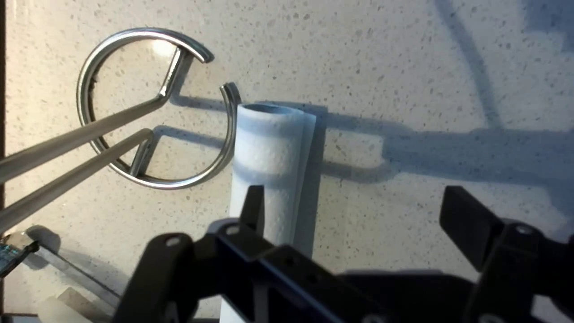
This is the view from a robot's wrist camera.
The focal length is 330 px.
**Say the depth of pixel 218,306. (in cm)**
Looks like 35.5 cm.

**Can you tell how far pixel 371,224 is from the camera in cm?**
It's 31.2 cm away.

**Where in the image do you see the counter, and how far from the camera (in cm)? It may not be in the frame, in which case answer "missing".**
381,67, 26.3 cm

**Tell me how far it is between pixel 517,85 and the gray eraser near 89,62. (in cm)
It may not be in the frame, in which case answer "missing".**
missing

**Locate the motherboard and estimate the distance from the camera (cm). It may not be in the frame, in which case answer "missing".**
missing

